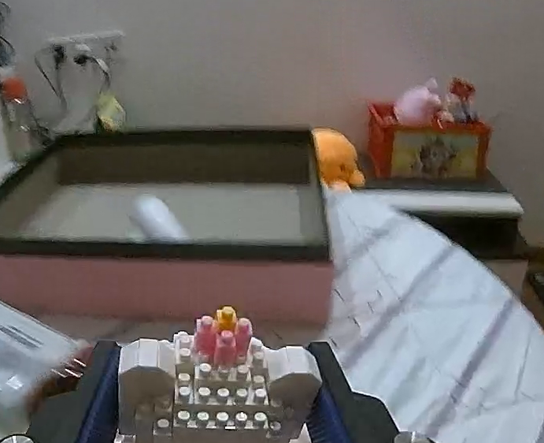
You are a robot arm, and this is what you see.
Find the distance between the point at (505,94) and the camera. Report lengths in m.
1.390 meters, roughly.

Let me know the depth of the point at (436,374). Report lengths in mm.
Maybe 262 millimeters.

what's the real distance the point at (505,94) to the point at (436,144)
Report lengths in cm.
The distance is about 39.0 centimeters.

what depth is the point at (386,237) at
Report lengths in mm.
The point at (386,237) sits about 399 millimeters away.

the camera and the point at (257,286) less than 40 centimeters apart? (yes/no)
Yes

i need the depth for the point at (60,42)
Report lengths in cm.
Depth: 131.5 centimeters.

